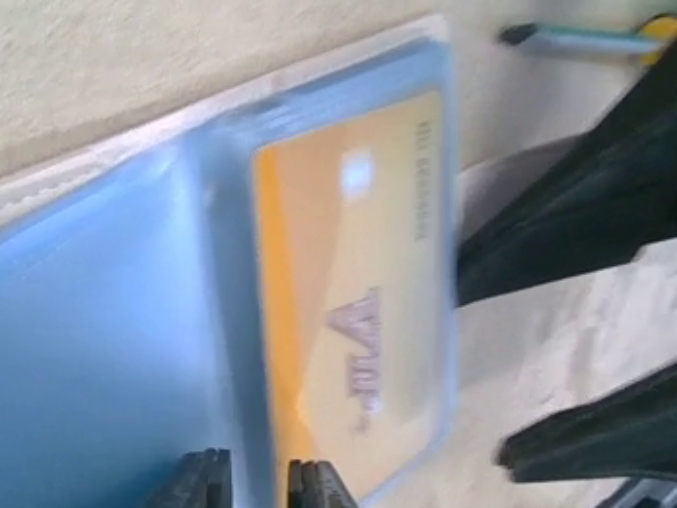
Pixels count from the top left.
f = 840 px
Which is at a greater distance from the camera, the spot at (436, 195) or the spot at (213, 470)?

spot at (436, 195)

I need to know if the spot at (662, 226) is closer than 8.9 cm to the camera.

no

Now determine: the spot at (24, 246) or the spot at (292, 370), which is farther from the camera?

spot at (292, 370)

Quick one: the spot at (462, 220) nearer the lens than the spot at (339, 335)?

no

Estimate the distance that separates the spot at (436, 195) and the spot at (24, 246). Use cm. Number only.

10.0

Estimate the real-world distance between the spot at (339, 335) and the spot at (462, 220). Use cm. Number only.

6.6

